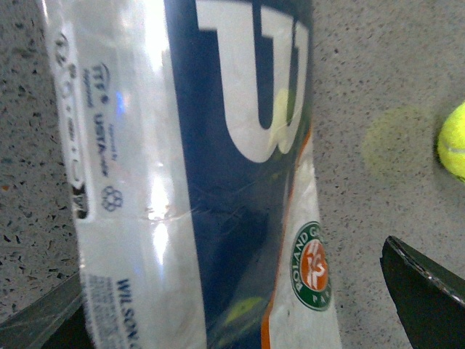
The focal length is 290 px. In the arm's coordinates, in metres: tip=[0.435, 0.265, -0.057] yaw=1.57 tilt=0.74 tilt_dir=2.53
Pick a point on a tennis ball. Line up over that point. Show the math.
Tennis ball: pixel (451, 139)
Going straight down, the gripper lands at: (209, 230)
Error right in the picture ~ 0.164 m
Error up in the picture ~ 0.056 m
Picture right, in the arm's axes = (cos(yaw), sin(yaw)) = (cos(1.57), sin(1.57)) = (0.001, 1.000)
Picture up, in the arm's axes = (-sin(yaw), cos(yaw)) = (-1.000, 0.001)
Move = error right * picture right + error up * picture up = 0.164 * (0.001, 1.000) + 0.056 * (-1.000, 0.001) = (-0.056, 0.164) m
Goal = tip + move = (0.435, 0.265) + (-0.056, 0.164) = (0.379, 0.429) m
Length of the move = sqrt((-0.056)**2 + 0.164**2) = 0.173 m
Lined up to begin with (within 0.02 m)? 0.173 >= 0.02, so no
